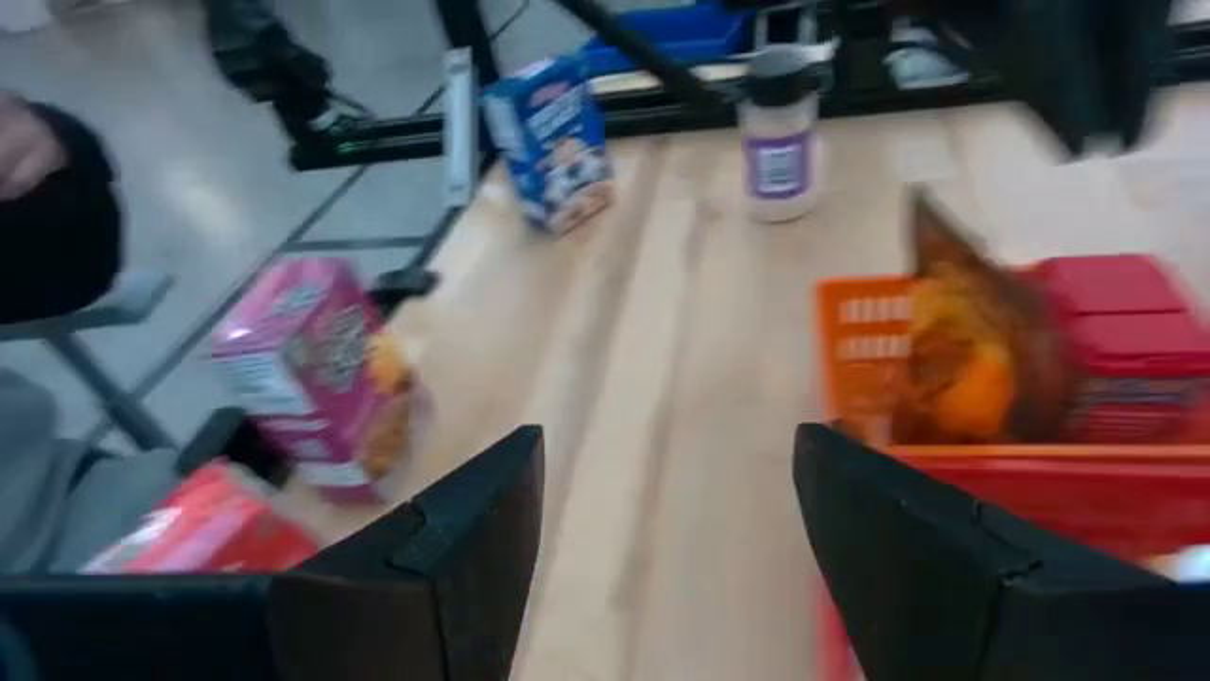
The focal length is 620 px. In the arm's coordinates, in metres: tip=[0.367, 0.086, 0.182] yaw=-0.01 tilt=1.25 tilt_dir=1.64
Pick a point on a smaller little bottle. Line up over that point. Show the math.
Smaller little bottle: at (779, 106)
Going straight down, the gripper lands: below the picture
Gap right in the picture ≈ 0.088 m
Gap up in the picture ≈ 0.345 m
Picture right, in the arm's axes = (cos(yaw), sin(yaw)) = (cos(-0.01), sin(-0.01)) = (1.000, -0.010)
Picture up, in the arm's axes = (-sin(yaw), cos(yaw)) = (0.010, 1.000)
Move = gap right × picture right + gap up × picture up = 0.088 × (1.000, -0.010) + 0.345 × (0.010, 1.000) = (0.091, 0.344) m
New position = tip + move = (0.367, 0.086) + (0.091, 0.344) = (0.458, 0.430) m
Distance to move = √(0.091² + 0.344²) = 0.356 m
Lined up before the move (within 0.02 m)? 0.356 ≥ 0.02, so no
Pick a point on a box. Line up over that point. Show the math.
Box: at (539, 106)
Going straight down, the gripper lands: below the picture
Gap right in the picture ≈ -0.076 m
Gap up in the picture ≈ 0.383 m
Picture right, in the arm's axes = (cos(yaw), sin(yaw)) = (cos(-0.01), sin(-0.01)) = (1.000, -0.010)
Picture up, in the arm's axes = (-sin(yaw), cos(yaw)) = (0.010, 1.000)
Move = gap right × picture right + gap up × picture up = -0.076 × (1.000, -0.010) + 0.383 × (0.010, 1.000) = (-0.072, 0.384) m
New position = tip + move = (0.367, 0.086) + (-0.072, 0.384) = (0.295, 0.470) m
Distance to move = √((-0.072)² + 0.384²) = 0.391 m
Lined up before the move (within 0.02 m)? 0.391 ≥ 0.02, so no
